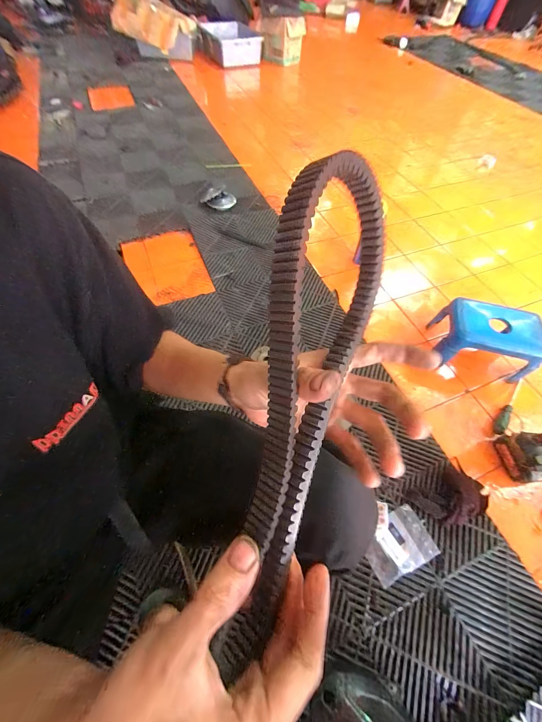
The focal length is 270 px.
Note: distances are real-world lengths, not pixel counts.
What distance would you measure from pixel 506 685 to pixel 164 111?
2806mm

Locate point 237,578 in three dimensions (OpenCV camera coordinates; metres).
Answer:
(-0.019, 0.122, 0.153)

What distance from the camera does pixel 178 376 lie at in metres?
0.331

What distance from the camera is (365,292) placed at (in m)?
0.229

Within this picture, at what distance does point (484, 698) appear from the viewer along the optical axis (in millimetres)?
508

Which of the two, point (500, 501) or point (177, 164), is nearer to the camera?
point (500, 501)

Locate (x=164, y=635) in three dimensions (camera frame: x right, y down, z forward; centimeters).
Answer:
(-5.5, 14.2, 14.1)

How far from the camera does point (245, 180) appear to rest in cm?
143.3

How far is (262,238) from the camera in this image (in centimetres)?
117.9

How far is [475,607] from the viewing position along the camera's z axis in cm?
57.9

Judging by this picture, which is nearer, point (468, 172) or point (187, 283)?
point (187, 283)

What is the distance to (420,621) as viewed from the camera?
1.847 ft

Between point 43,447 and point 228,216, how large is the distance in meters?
1.216

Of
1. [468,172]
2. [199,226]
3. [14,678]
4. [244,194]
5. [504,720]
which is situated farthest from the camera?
[468,172]

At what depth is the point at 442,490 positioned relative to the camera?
26.21 inches

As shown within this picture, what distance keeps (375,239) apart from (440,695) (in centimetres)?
81.1

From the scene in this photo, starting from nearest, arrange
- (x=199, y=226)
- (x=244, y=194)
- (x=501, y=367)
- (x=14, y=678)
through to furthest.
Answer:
(x=14, y=678) < (x=501, y=367) < (x=199, y=226) < (x=244, y=194)

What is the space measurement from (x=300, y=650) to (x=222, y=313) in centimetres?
88.4

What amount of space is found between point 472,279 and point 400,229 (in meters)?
0.400

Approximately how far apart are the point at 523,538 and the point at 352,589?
434 millimetres

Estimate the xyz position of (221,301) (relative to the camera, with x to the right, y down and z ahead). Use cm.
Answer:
(-17.9, -21.4, 98.5)

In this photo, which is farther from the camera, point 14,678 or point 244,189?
point 244,189

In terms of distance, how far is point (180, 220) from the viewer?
120.1 centimetres
